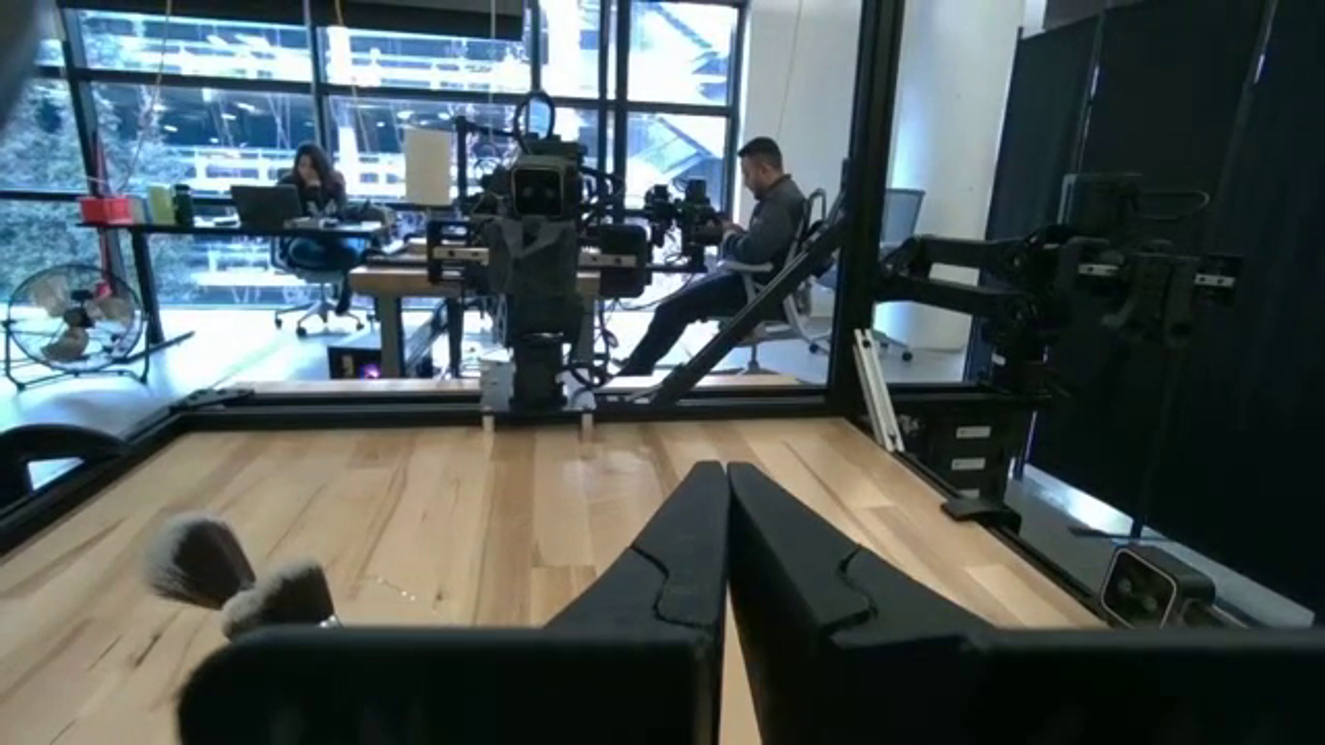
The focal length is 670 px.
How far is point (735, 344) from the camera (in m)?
0.77
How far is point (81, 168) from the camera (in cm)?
375.4
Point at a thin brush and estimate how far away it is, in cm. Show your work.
Position in the image: (199, 570)
Edges: (154, 591), (235, 537)
Size in pixels = sqrt((235 - 154)^2 + (591 - 537)^2) = 97 px
Real size: about 4.0 cm
Distance = focal length * real size / size in pixels = 670 * 4.0 / 97 = 27.6 cm
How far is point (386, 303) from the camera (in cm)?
188.7
